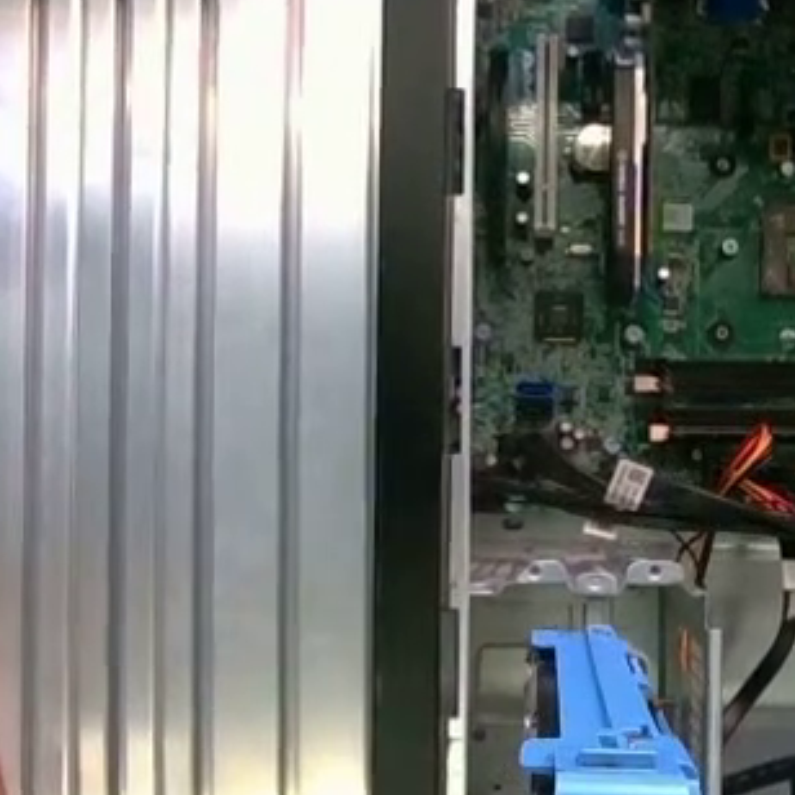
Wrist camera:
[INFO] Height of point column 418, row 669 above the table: 0.172 m
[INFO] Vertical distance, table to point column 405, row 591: 0.172 m
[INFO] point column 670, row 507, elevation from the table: 0.083 m
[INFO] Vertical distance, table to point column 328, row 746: 0.000 m
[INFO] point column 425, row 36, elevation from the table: 0.173 m
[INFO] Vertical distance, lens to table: 0.464 m
